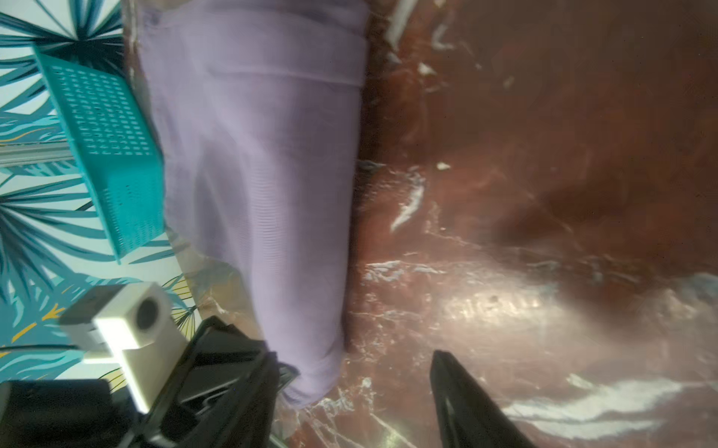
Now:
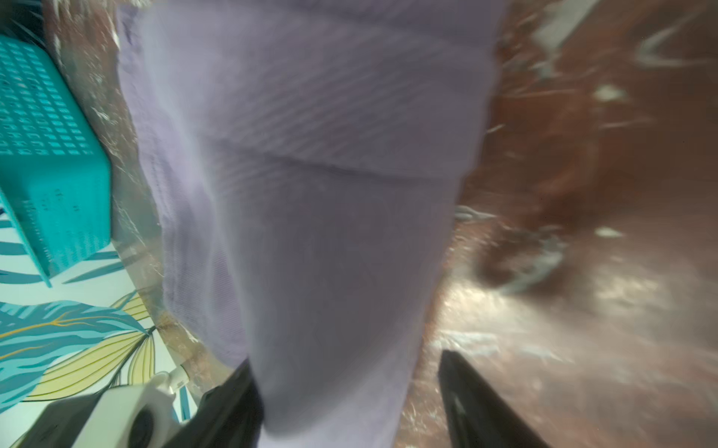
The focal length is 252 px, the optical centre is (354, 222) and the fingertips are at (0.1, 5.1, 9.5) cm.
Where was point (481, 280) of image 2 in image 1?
[385, 217]
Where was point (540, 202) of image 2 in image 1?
[405, 150]
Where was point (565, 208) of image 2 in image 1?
[418, 152]
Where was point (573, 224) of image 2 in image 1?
[424, 163]
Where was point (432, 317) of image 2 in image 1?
[363, 253]
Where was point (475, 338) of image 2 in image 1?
[389, 266]
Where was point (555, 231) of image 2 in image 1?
[416, 170]
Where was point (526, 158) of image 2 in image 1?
[393, 119]
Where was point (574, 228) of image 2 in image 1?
[425, 166]
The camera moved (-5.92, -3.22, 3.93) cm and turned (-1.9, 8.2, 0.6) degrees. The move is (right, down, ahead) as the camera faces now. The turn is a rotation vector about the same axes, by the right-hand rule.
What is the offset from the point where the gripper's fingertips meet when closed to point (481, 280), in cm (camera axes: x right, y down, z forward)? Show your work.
Match in image 1: (385, 217)
Lens distortion: small
Corrected for the turn = (385, 217) rotated by (1.9, -8.2, -0.6) degrees = (349, 209)
Disparity in x = 349 − 481 = -132 px
Pixels from centre = 349 − 354 = -5 px
Depth = (focal length × move right − pixels from centre × move ahead) ÷ disparity = (252 × (-5.92) − (-5) × 3.93) ÷ (-132) = (-1491.84 − (-19.65)) ÷ (-132) = -1472.19 ÷ (-132) = 11.2 cm
Right of the camera ≈ 5.7 cm
Down from the camera ≈ 2.4 cm
From the fingertips = (right, down, depth) − fingertips = (5.7, 2.4, 11.2) − (0.1, 5.1, 9.5) = (5.6, -2.7, 1.7) cm
Would the fingertips close on that exact spot? no
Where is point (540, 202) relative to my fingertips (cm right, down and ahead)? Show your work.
Match in image 1: (405, 150)
Lens distortion: small
Corrected for the turn = (405, 150) rotated by (1.9, -8.2, -0.6) degrees = (368, 142)
Disparity in x = 368 − 540 = -172 px
Pixels from centre = 368 − 354 = 14 px
Depth = (focal length × move right − pixels from centre × move ahead) ÷ disparity = (252 × (-5.92) − 14 × 3.93) ÷ (-172) = (-1491.84 − 55.02) ÷ (-172) = -1546.86 ÷ (-172) = 9.0 cm
Right of the camera = (x − centre x) × depth ÷ focal length = (540 − 354) × 9.0 ÷ 252 = 6.6 cm
Down from the camera = (y − centre y) × depth ÷ focal length = (202 − 222) × 9.0 ÷ 252 = -0.7 cm
From the fingertips = (right, down, depth) − fingertips = (6.6, -0.7, 9.0) − (0.1, 5.1, 9.5) = (6.5, -5.8, -0.5) cm
Would the fingertips close on that exact spot? no
